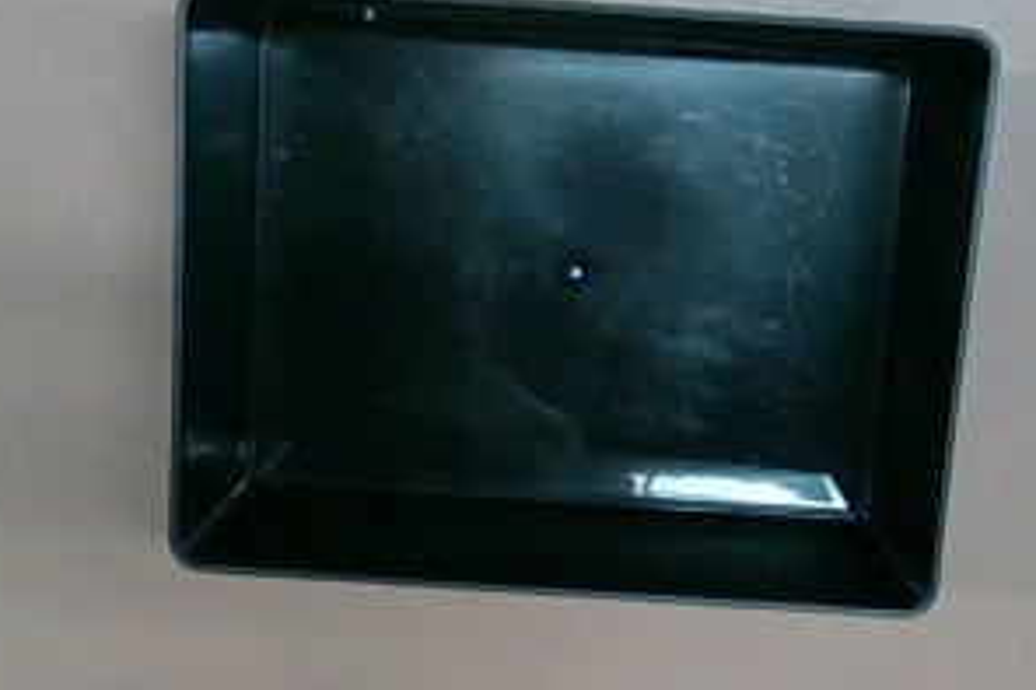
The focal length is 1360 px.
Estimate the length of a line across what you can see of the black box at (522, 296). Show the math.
Physical span ~ 33.2 cm
Endpoints: (177, 273), (963, 326)
Apparent span = sqrt((963 - 177)**2 + (326 - 273)**2) = 788 px
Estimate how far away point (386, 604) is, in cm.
67.9
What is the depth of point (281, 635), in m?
0.683
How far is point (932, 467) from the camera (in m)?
0.586
